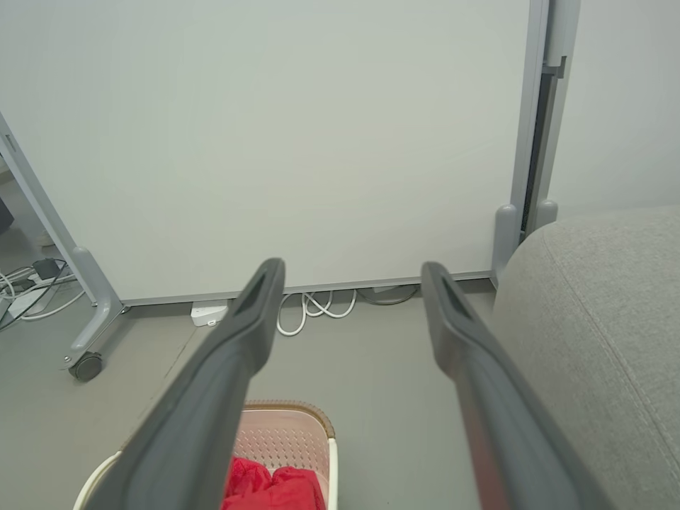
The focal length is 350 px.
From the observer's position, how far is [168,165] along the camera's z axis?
670 millimetres

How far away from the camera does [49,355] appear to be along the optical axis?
857 mm

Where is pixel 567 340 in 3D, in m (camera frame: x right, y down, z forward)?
(0.203, 0.077, 0.297)

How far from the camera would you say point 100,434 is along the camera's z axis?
64.9 centimetres

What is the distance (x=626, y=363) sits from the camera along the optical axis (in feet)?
0.793

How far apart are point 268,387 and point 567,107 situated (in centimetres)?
74.6

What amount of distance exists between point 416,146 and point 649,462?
1.751 feet

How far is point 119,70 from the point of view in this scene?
22.93 inches

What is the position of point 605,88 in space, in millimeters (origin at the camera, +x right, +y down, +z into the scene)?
(440, -277, 536)

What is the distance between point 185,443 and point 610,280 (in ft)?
1.203

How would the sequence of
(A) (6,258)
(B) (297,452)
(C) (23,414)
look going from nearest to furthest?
(B) (297,452)
(C) (23,414)
(A) (6,258)

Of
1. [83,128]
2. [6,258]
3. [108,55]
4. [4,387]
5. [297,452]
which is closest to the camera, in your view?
[297,452]

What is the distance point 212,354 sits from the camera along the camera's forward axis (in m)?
0.073

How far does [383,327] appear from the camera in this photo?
0.773m

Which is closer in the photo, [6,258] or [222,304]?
[222,304]

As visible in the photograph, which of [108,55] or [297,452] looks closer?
[297,452]

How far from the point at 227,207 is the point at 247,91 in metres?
0.231

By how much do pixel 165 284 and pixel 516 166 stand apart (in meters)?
0.805

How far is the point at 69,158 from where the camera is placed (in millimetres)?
676

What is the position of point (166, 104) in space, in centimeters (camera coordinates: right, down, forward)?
(-30.4, -26.3, 60.8)

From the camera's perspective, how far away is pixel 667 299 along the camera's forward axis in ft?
0.854

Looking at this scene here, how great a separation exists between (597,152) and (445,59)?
0.331 m
